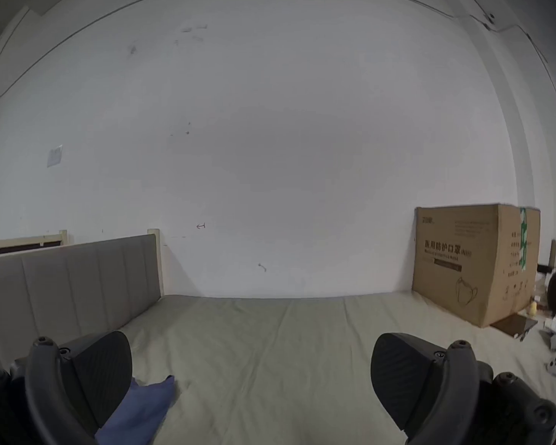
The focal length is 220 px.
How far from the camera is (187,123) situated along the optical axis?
1117 mm

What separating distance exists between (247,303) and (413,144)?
1355 millimetres

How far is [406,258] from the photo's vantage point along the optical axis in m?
1.171

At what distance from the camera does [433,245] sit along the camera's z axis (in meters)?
0.988

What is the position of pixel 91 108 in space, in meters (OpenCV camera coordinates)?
(-1.390, -0.911, 1.085)

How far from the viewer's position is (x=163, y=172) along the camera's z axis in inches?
43.99

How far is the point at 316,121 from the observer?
1141mm

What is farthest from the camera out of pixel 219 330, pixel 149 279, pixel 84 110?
pixel 84 110

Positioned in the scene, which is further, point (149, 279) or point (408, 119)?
point (408, 119)

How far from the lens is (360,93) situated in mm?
1143

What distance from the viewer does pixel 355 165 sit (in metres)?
1.151

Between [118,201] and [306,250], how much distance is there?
46.49 inches

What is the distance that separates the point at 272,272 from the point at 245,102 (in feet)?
3.193

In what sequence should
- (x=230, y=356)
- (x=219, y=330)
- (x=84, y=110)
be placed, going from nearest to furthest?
(x=230, y=356) < (x=219, y=330) < (x=84, y=110)

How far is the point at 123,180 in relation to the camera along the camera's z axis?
3.632 feet

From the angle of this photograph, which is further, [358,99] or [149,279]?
[358,99]

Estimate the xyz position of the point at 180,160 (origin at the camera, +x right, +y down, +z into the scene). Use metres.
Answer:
(-0.550, -0.362, 1.120)

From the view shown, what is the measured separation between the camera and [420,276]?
1.097 metres

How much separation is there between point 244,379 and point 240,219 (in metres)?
0.805

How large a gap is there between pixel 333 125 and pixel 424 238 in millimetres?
824

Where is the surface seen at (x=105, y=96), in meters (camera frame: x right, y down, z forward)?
(-1.252, -0.973, 1.088)

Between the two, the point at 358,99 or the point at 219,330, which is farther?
the point at 358,99

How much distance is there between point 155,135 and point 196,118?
285mm
